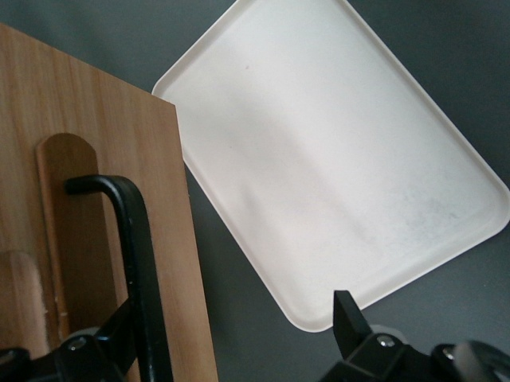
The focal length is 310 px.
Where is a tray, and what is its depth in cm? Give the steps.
Position in the image: (343, 182)
Endpoints: (219, 213), (417, 83)
Apparent size = √((417 − 219)² + (213 − 83)²) = 237 px
Real size ≈ 27.2 cm
Distance from the camera = focal length × real size / apparent size = 310 × 27.2 / 237 = 35.6 cm
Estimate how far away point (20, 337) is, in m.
0.12
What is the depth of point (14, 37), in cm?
13.9
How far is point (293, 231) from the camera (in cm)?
37.1
